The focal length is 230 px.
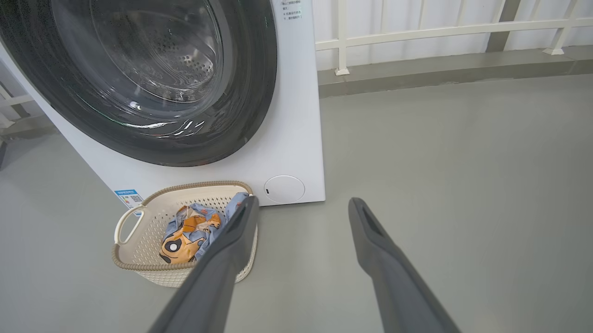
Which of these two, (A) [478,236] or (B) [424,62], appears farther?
(B) [424,62]

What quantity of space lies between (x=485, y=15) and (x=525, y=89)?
1.334 ft

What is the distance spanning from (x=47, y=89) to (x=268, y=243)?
1.786 feet

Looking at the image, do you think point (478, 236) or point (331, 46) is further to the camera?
point (331, 46)

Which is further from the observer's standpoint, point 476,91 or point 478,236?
point 476,91

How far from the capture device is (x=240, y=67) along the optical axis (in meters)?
0.375

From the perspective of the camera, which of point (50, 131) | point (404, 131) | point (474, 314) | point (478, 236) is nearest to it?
point (474, 314)

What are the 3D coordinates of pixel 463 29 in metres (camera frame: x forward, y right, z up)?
(1.028, 0.794, 0.641)

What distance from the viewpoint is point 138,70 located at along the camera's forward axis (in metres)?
0.433

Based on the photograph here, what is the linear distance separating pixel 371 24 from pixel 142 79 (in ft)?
3.558

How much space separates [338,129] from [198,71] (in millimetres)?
604

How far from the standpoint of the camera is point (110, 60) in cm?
41.6

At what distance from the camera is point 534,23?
91.7 cm

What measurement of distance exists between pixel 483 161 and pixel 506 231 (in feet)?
0.831

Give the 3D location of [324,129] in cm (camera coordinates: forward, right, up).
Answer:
(92.4, 11.7, 14.8)

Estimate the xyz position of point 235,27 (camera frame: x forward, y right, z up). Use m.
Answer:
(0.343, -0.091, 0.213)

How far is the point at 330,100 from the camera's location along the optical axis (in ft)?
3.759

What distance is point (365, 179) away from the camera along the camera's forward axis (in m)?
0.677

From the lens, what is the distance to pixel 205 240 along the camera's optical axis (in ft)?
1.670

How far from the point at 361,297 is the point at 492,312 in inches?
8.77

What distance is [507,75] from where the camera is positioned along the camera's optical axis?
3.356 ft

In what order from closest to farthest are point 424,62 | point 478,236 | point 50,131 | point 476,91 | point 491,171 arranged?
point 478,236, point 491,171, point 476,91, point 424,62, point 50,131

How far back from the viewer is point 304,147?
1.652 ft
